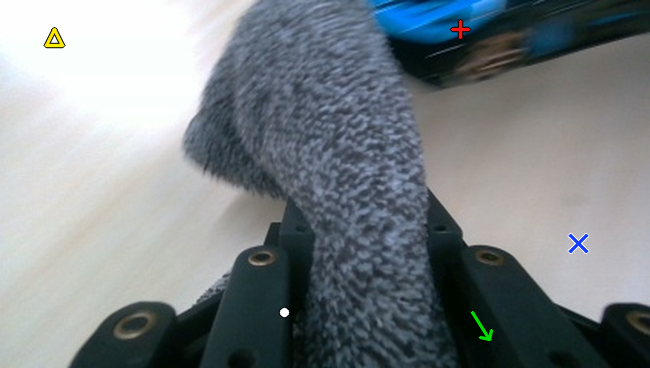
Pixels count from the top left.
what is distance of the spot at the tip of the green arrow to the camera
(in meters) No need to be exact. About 0.05 meters.
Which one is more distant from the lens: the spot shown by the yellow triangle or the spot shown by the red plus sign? The spot shown by the yellow triangle.
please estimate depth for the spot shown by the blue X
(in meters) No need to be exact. About 0.14 meters.
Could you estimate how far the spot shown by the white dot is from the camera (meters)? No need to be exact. About 0.05 meters.
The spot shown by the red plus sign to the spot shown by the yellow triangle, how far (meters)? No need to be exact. About 0.23 meters.
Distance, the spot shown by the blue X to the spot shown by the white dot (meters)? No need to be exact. About 0.14 meters.
